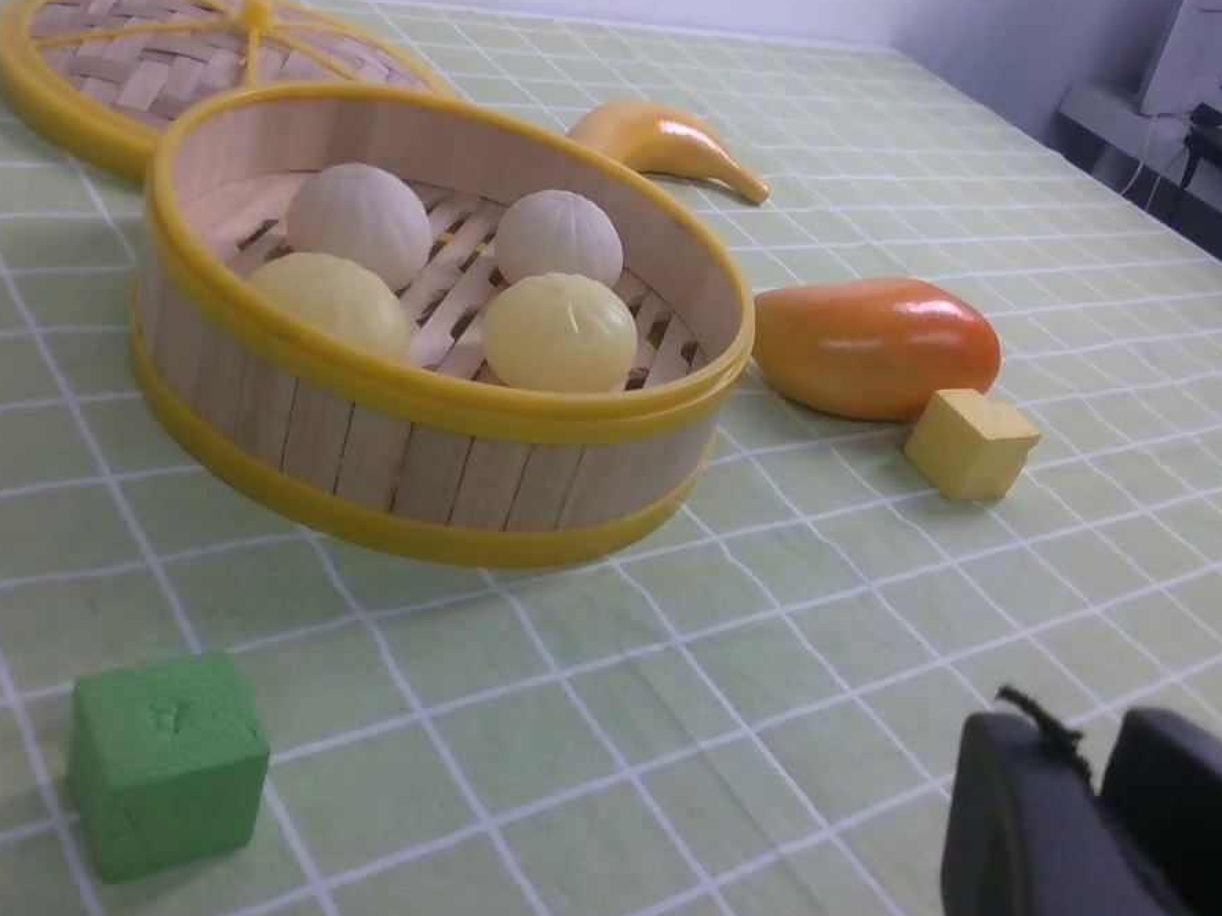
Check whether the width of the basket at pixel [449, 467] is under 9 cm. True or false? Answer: False.
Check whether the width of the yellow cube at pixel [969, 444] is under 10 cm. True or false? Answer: True.
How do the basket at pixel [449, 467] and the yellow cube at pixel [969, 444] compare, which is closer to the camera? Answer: The basket.
